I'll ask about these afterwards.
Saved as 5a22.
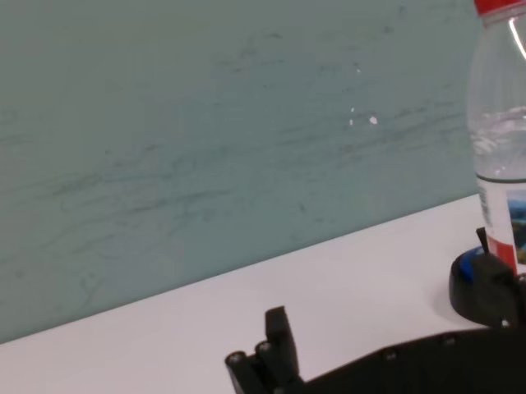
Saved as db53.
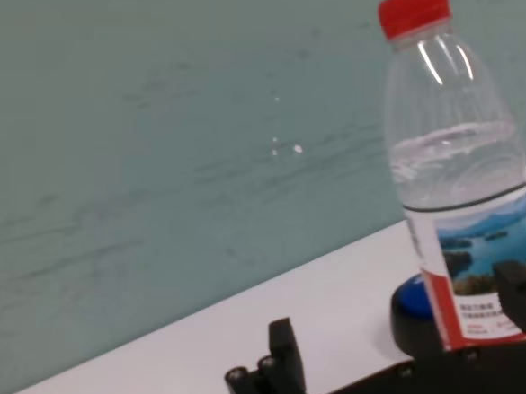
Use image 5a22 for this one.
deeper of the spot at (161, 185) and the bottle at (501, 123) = spot at (161, 185)
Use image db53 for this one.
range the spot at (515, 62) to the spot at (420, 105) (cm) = 47.8
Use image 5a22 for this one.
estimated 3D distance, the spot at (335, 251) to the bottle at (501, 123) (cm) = 31.6
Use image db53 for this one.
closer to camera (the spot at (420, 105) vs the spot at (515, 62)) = spot at (420, 105)
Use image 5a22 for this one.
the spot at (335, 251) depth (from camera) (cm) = 55.0
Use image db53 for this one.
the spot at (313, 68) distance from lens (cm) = 57.0
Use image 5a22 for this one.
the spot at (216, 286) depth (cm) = 54.3
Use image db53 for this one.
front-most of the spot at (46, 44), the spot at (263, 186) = spot at (46, 44)
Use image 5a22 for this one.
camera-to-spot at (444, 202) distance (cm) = 60.8
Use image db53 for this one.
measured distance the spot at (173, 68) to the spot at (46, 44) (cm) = 11.2
